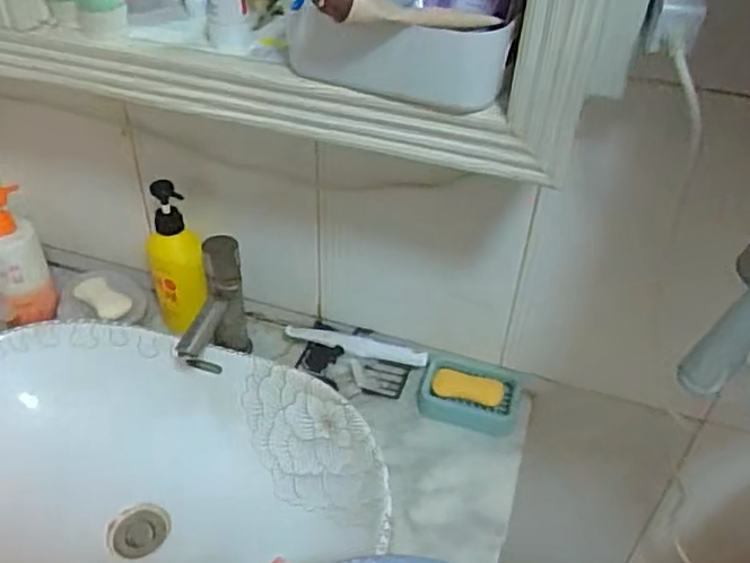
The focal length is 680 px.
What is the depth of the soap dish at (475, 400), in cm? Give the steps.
Edges: (420, 381), (517, 409)
True size: about 12.7 cm
Size in the image = sqrt((517 - 420)^2 + (409 - 381)^2) = 101 px
Distance from the camera = focal length * true size / size in the image = 680 * 12.7 / 101 = 85.5 cm
